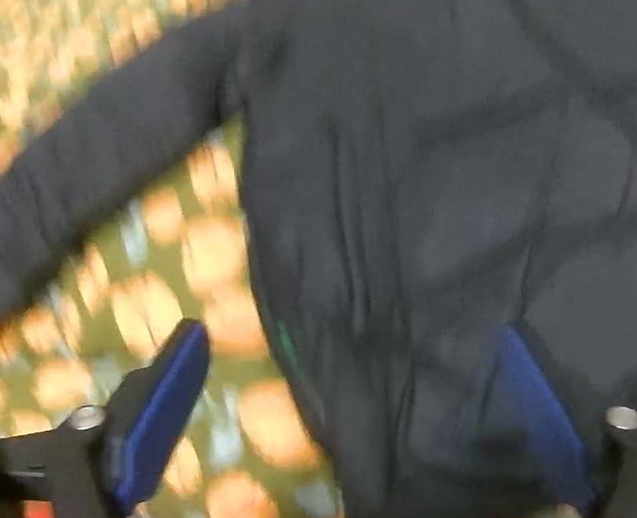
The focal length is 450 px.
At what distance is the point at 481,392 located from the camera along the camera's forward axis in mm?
192

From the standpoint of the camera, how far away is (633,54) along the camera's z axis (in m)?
0.276

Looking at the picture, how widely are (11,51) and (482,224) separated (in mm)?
662

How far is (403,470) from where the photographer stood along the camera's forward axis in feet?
0.596

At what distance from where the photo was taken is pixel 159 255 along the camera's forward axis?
291 mm

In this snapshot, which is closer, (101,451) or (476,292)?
(101,451)

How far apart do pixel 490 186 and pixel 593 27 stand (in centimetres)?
22.1

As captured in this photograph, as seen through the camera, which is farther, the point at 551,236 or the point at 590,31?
the point at 590,31

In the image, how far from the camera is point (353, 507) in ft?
0.588

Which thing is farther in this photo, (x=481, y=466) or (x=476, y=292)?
(x=476, y=292)

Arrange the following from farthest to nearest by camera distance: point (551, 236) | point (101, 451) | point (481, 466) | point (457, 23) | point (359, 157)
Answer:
point (457, 23) > point (359, 157) > point (551, 236) > point (481, 466) > point (101, 451)

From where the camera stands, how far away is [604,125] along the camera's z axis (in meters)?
0.246

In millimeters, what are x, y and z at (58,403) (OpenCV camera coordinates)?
(-168, 96, 243)

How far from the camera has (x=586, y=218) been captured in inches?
8.41

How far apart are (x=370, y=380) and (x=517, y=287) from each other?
8.6 centimetres

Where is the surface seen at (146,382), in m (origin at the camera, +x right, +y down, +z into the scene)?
(-0.037, 0.027, 0.089)

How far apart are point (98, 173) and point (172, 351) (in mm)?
255

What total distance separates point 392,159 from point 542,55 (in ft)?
0.531

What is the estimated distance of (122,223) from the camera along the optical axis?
1.000 ft

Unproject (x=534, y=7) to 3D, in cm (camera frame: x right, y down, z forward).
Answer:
(19.5, -22.5, 32.4)

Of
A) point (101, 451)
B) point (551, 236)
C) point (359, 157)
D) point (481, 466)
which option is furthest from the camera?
point (359, 157)

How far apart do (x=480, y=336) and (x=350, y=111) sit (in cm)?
17.9

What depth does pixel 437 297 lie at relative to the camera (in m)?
0.223
